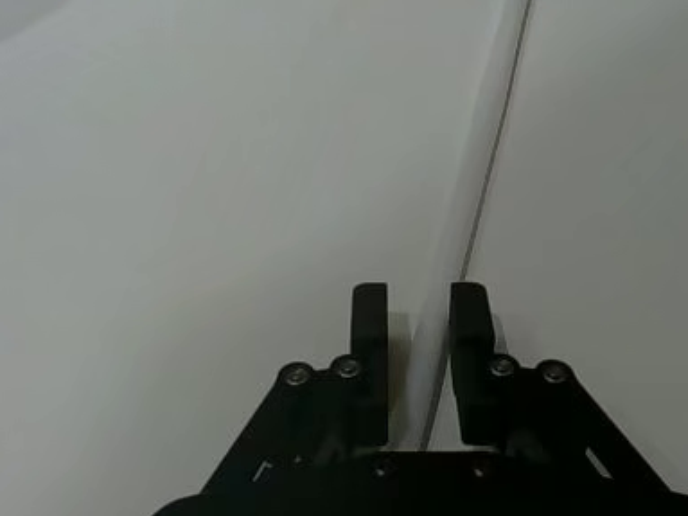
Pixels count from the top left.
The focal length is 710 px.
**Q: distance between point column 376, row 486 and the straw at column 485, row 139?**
0.125m.

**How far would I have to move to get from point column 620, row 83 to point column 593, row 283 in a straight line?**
0.079m.

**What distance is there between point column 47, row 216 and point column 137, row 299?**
0.040m.

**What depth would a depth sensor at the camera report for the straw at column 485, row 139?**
0.210m.

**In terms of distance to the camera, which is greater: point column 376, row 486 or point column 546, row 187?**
Point column 546, row 187.

